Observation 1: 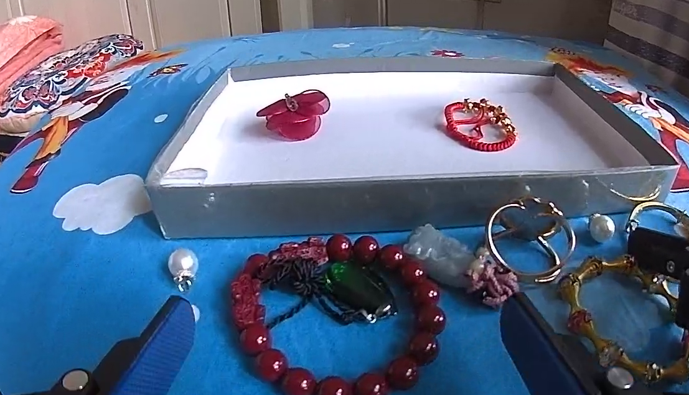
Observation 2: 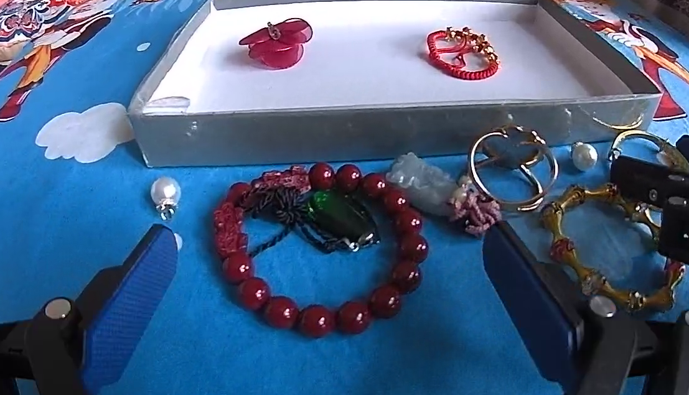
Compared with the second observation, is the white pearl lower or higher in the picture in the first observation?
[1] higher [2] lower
[2] lower
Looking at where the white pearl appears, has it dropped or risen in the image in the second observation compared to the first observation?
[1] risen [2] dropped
[1] risen
